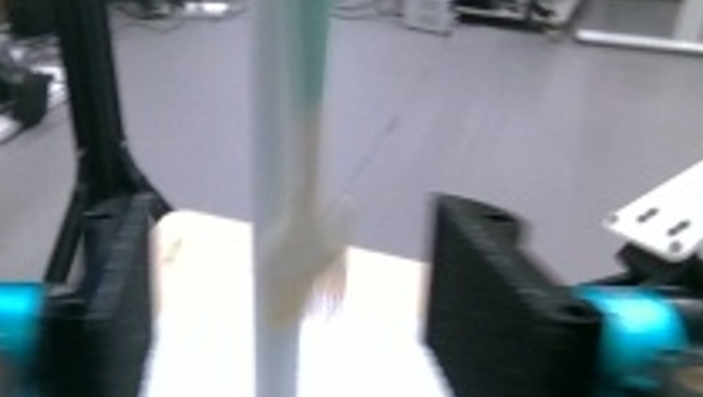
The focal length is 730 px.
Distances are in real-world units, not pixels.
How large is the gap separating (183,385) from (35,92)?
1.984 meters

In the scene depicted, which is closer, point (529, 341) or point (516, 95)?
point (529, 341)

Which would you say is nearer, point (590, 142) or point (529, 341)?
point (529, 341)

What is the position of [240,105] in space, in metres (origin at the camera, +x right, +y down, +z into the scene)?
(-0.384, -0.314, 2.473)

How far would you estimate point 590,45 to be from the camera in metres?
3.114

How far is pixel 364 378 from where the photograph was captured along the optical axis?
0.552 m

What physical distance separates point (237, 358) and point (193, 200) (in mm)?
1437

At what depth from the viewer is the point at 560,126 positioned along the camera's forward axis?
2444mm

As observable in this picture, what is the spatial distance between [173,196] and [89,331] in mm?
1936

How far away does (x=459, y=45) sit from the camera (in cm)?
306.0

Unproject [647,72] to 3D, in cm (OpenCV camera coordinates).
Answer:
(104.0, -45.1, 285.9)

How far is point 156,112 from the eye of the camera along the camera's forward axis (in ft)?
7.917

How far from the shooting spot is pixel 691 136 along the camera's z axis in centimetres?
241.2

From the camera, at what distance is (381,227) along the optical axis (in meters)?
1.886

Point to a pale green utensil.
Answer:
(290, 68)

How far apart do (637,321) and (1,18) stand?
3.506 meters

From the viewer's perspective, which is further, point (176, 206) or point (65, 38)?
point (176, 206)

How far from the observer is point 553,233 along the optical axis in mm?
1907
